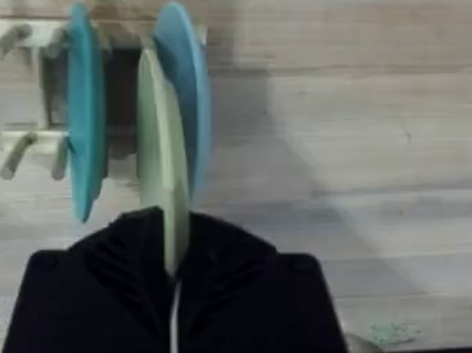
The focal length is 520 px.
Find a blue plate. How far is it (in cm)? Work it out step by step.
Location: (85, 58)
Edges: (86, 10), (86, 219)
Span in pixels = 219 - 10 = 209 px
True span ≈ 10.3 cm
Distance = focal length · true span / span in pixels = 520 · 10.3 / 209 = 25.6 cm
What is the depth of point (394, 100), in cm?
35.6
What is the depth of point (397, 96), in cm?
35.5
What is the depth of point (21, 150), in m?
0.33
